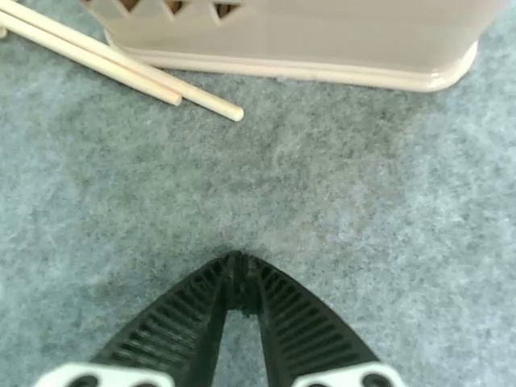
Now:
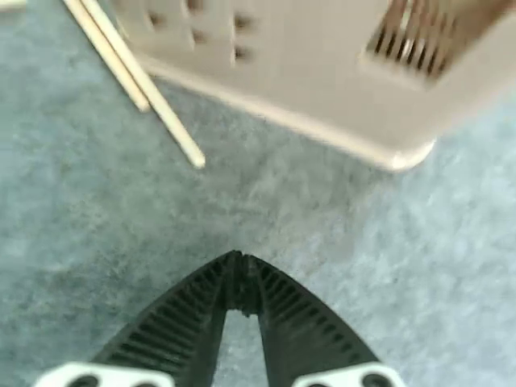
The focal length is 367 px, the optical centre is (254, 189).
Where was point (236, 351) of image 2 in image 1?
hidden
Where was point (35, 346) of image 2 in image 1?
hidden
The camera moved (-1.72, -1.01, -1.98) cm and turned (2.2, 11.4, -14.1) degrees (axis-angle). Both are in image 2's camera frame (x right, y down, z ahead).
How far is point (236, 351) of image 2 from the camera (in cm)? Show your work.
Same point in image 1: hidden, so can't triangulate
Depth ≈ 15.0 cm
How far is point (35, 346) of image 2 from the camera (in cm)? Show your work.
Same point in image 1: hidden, so can't triangulate
Depth ≈ 14.2 cm
